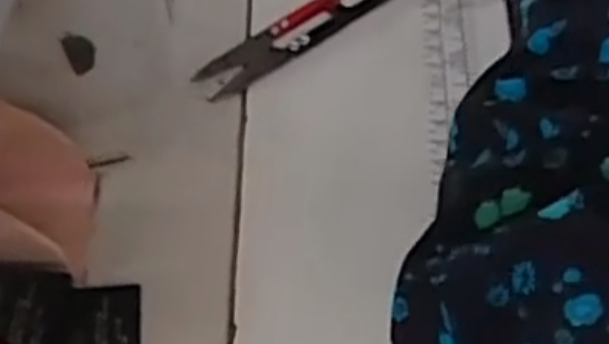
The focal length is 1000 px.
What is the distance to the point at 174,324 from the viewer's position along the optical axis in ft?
1.16

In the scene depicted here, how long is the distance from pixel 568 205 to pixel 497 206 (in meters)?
0.03

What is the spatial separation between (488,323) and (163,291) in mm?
134

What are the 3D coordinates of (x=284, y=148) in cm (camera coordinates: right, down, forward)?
(-0.8, -0.9, 39.3)

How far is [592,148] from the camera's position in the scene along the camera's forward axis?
0.29m

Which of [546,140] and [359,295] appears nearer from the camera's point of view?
[546,140]

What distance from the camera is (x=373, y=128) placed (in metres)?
0.40

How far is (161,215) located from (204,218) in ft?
0.06

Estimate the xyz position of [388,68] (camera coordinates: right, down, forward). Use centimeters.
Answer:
(3.5, -4.3, 41.8)

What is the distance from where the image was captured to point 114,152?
0.39 m

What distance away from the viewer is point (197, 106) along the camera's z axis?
1.341ft

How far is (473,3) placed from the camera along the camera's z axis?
43.8 centimetres

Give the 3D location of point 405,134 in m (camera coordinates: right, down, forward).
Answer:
(0.040, -0.015, 0.397)

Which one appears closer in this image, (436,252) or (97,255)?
(436,252)

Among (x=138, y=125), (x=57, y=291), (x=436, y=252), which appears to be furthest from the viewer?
(x=138, y=125)

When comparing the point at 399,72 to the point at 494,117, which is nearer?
the point at 494,117

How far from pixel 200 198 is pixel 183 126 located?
0.03m

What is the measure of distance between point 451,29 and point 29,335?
0.717 ft

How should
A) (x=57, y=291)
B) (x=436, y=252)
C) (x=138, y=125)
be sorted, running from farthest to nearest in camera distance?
1. (x=138, y=125)
2. (x=57, y=291)
3. (x=436, y=252)

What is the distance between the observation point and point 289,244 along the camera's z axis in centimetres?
37.0

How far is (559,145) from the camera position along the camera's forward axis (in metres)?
0.29

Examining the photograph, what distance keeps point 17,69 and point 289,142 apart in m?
0.11

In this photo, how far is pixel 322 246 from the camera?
37.3 centimetres
